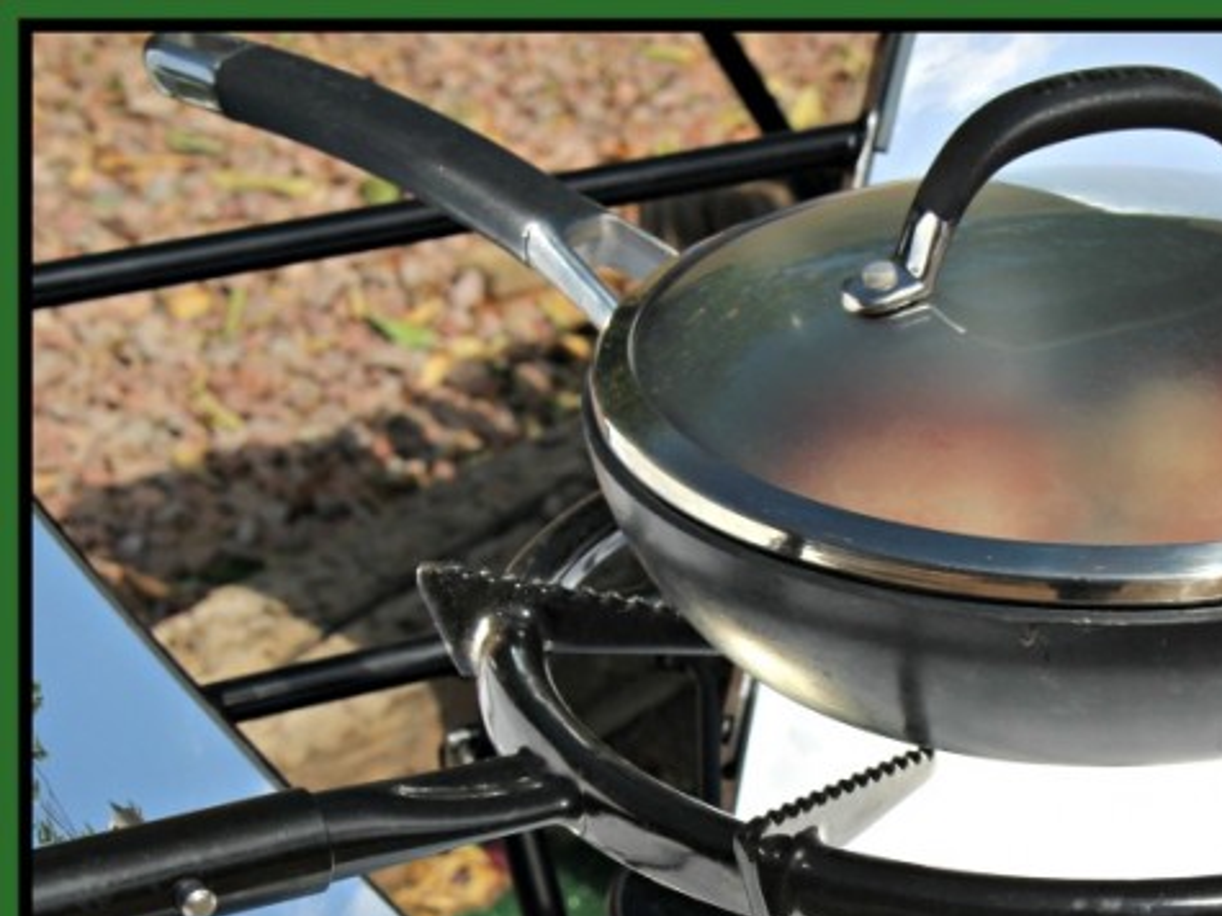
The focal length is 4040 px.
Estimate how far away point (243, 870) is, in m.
1.058
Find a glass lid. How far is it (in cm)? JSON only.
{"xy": [1094, 400], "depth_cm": 101.1}
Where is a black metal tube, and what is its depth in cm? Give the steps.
Pixel: (425, 225)
Edge pixels: (32, 286), (857, 140)
Apparent size = √((857 - 32)² + (286 - 140)²) = 838 px
True size ≈ 30.3 cm
Depth = focal length × true size / apparent size = 4040 × 30.3 / 838 = 146.1 cm
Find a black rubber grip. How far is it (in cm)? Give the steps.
Pixel: (394, 142)
Edge pixels: (222, 65), (574, 219)
Apparent size = √((574 - 222)² + (219 - 65)²) = 384 px
True size ≈ 11.6 cm
Depth = focal length × true size / apparent size = 4040 × 11.6 / 384 = 122.0 cm
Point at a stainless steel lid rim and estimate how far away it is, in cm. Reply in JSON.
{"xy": [1071, 559], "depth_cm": 97.2}
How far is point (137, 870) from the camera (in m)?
1.048
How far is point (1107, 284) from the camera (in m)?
1.060
